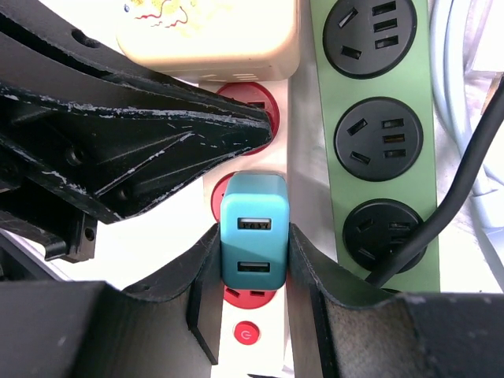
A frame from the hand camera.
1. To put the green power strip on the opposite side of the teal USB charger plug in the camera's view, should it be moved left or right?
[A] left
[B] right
[A] left
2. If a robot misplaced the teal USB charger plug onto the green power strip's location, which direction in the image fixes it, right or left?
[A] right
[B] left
[B] left
